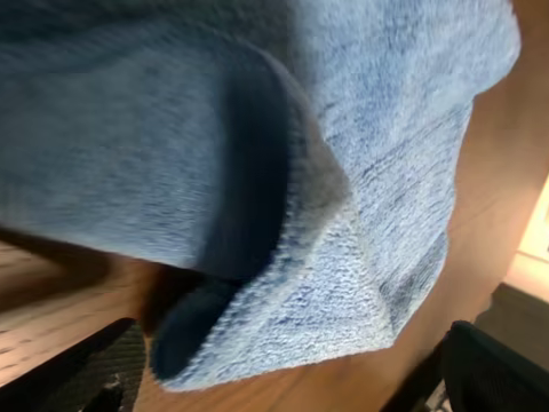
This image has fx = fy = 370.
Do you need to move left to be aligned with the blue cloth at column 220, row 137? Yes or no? yes
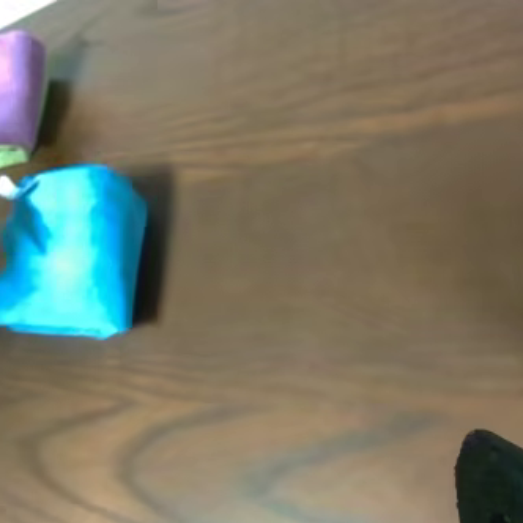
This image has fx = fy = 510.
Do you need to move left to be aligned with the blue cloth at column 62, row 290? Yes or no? yes
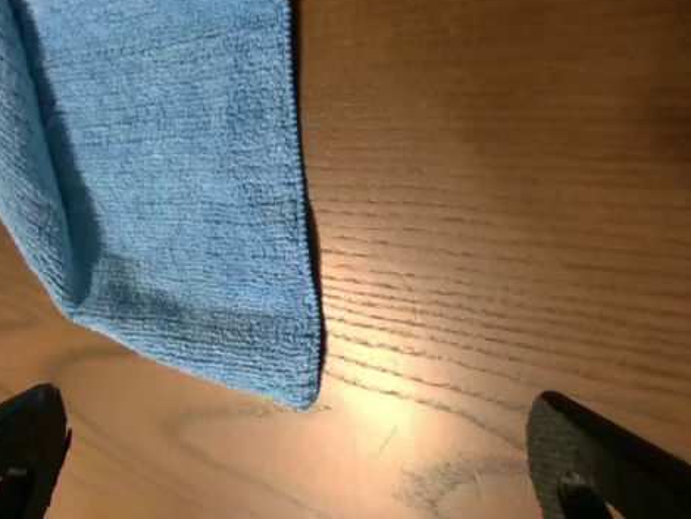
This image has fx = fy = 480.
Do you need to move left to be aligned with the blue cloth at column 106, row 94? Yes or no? yes
